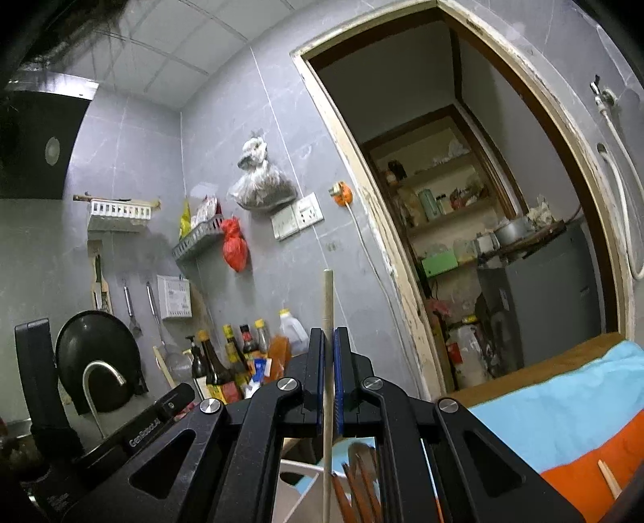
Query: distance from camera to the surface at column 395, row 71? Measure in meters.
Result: 1.239 meters
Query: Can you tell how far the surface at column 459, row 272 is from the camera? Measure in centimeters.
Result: 169.7 centimeters
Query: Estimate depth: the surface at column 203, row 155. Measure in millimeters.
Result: 973 millimeters
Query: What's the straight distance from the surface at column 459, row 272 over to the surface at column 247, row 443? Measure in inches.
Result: 76.9 inches
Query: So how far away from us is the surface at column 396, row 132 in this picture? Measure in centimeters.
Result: 174.9 centimeters
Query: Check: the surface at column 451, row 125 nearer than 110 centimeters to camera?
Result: no
